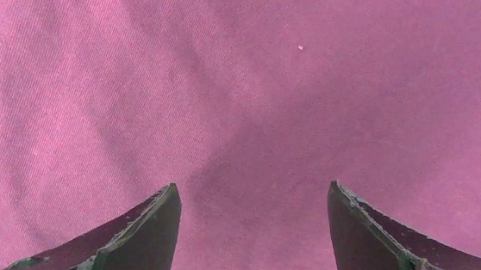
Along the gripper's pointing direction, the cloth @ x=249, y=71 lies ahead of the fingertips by 45 mm.
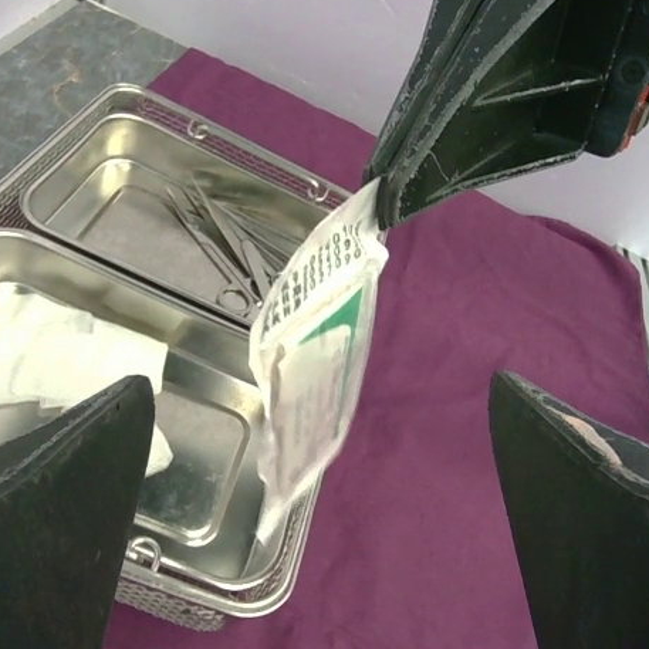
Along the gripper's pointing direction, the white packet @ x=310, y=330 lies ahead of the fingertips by 8 mm.
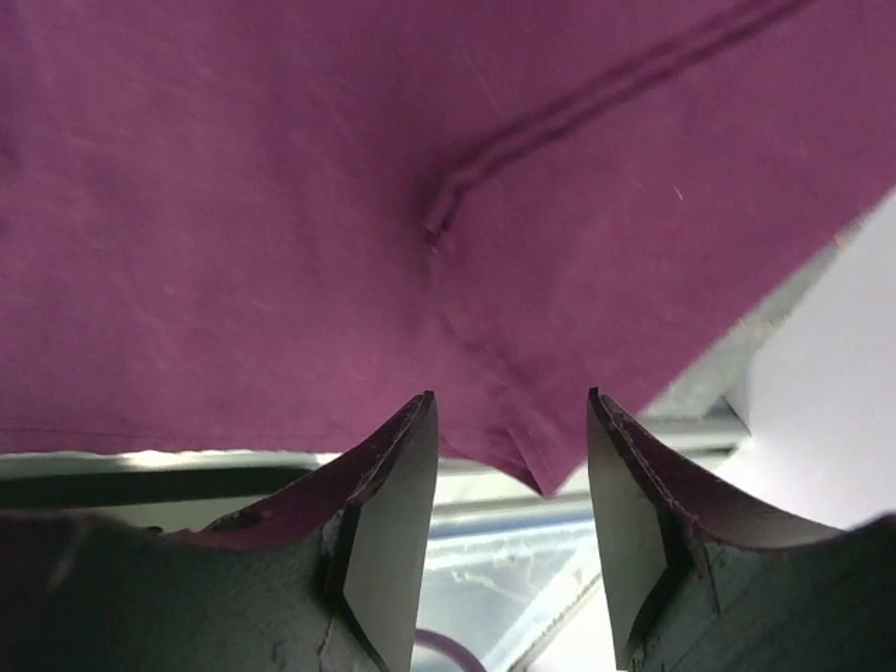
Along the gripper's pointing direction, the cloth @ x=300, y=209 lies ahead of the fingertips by 22 mm.
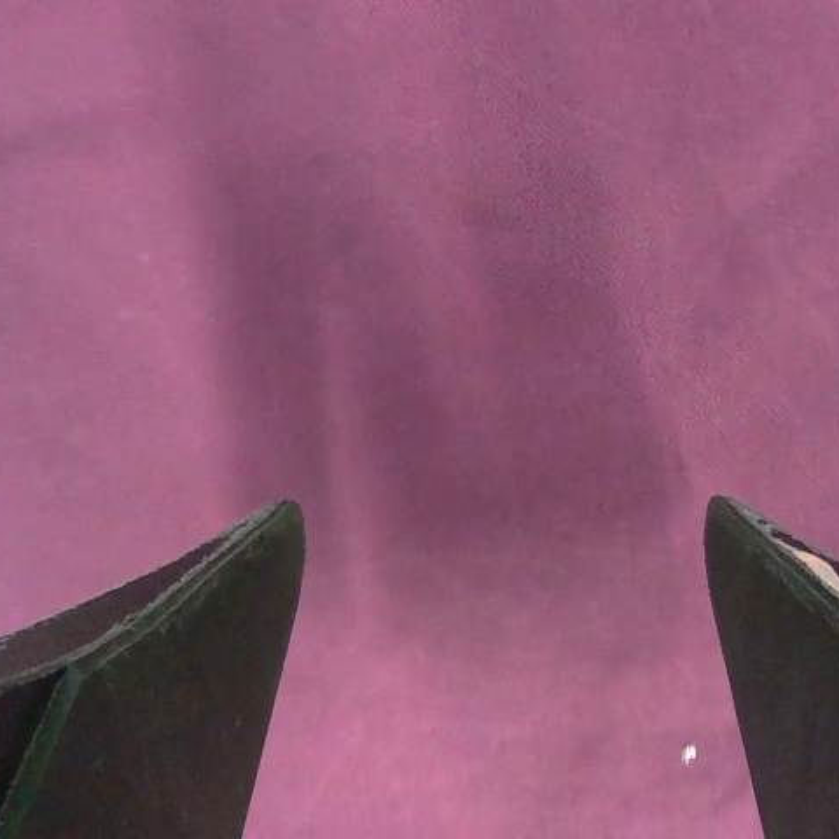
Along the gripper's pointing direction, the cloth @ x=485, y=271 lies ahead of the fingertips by 41 mm.
